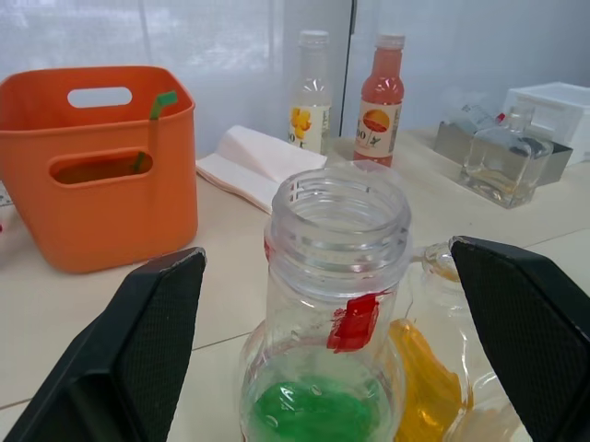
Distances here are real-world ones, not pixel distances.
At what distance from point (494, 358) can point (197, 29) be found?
2.216 ft

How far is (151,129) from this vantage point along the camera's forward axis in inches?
11.74

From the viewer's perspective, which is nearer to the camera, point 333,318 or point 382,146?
point 333,318

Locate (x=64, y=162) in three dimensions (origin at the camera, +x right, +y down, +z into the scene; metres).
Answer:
(-0.190, -0.044, 0.297)

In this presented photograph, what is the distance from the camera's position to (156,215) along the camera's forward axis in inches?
13.66

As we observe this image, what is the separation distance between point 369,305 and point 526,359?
0.130 feet

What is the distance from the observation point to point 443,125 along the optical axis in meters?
0.624

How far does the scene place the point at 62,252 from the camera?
12.94 inches

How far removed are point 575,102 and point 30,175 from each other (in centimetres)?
73.6

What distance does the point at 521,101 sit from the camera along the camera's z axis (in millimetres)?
639

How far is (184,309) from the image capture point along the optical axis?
8.2cm

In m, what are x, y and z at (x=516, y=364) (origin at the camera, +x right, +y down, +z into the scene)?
(0.045, 0.030, 0.073)

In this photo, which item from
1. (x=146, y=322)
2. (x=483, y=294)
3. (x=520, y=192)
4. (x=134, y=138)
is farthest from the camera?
(x=520, y=192)

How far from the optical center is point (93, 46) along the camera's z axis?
0.569 meters

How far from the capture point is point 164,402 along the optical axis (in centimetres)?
7.0

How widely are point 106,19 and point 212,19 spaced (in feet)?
0.543

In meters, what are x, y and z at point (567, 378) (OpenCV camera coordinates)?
(0.045, 0.027, 0.060)

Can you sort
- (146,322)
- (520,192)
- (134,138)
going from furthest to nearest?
1. (520,192)
2. (134,138)
3. (146,322)

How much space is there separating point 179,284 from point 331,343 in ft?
0.154

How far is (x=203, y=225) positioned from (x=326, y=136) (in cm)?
23.4

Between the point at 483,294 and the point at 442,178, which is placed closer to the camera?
the point at 483,294

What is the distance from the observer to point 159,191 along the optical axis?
13.22 inches
